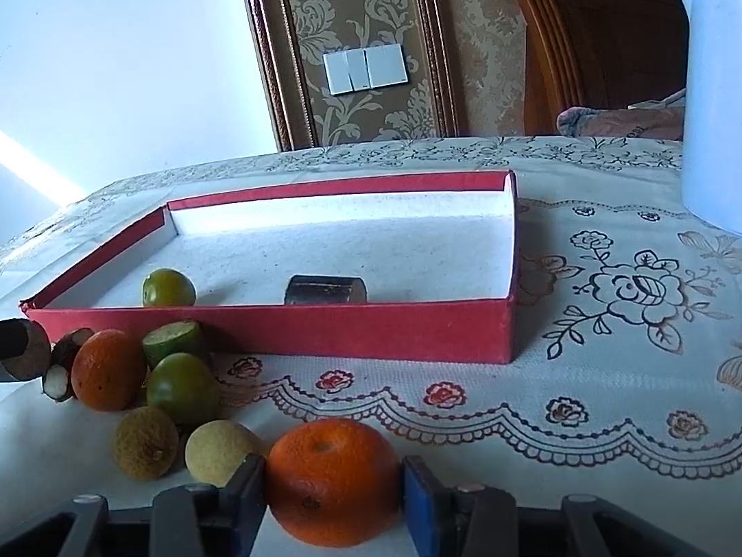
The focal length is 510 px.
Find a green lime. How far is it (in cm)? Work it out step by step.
Position in the image: (182, 387)
Opposite edges: (154, 369), (220, 414)
Size in pixels = √((220 - 154)² + (414 - 369)²) = 80 px
Real size ≈ 3.6 cm
Distance from the camera = focal length × real size / size in pixels = 510 × 3.6 / 80 = 22.9 cm
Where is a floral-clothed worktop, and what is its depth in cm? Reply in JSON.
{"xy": [657, 400], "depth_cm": 18.3}
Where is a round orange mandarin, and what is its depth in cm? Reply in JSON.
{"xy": [332, 481], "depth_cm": 12.7}
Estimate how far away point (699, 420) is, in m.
0.167
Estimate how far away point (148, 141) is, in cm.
95.9
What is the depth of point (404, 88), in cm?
100.5
